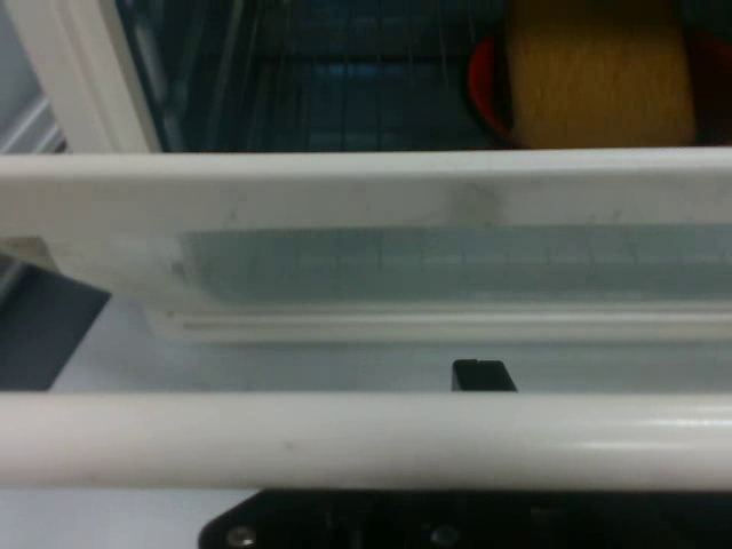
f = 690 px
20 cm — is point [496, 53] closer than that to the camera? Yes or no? no
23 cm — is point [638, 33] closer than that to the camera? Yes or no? no
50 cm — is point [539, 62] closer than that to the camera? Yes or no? yes
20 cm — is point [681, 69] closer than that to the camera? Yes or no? no
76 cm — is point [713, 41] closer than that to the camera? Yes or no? yes
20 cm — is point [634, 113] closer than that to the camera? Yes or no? no
